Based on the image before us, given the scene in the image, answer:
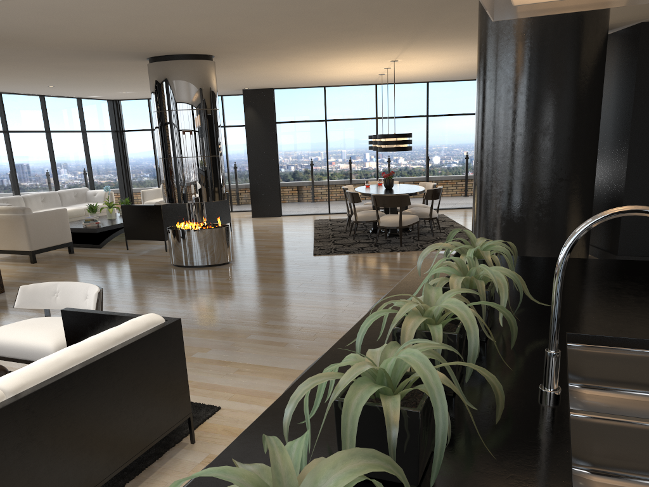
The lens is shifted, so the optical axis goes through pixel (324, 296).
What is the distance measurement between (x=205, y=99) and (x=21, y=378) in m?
5.78

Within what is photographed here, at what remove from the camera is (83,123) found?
12.3 m

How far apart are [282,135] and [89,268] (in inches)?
229

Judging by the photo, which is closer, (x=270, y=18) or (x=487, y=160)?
(x=487, y=160)

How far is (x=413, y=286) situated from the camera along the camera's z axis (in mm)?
2195

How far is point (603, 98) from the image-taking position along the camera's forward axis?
7023mm

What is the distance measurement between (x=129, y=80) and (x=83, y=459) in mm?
8579

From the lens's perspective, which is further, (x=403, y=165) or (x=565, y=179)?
(x=403, y=165)

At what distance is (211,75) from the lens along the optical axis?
7.20 meters

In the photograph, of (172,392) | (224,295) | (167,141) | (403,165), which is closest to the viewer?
(172,392)

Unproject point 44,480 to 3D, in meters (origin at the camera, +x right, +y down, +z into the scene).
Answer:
(-1.12, 0.73, 2.23)

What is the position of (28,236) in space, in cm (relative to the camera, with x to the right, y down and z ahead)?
(-444, -91, 841)

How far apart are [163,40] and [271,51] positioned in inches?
60.8

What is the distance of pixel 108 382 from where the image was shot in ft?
8.28

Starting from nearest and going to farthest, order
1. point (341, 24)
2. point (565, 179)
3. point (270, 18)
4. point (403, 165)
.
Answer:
1. point (565, 179)
2. point (270, 18)
3. point (341, 24)
4. point (403, 165)

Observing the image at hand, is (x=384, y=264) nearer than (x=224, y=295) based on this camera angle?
No

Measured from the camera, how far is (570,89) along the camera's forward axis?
10.9 ft

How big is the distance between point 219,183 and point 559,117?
509 centimetres

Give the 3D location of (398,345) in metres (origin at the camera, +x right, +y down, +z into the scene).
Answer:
(0.14, 0.09, 1.07)

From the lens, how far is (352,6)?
486cm

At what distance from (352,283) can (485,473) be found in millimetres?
5599

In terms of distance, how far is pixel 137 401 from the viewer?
2712 millimetres

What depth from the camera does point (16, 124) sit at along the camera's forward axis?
1085cm
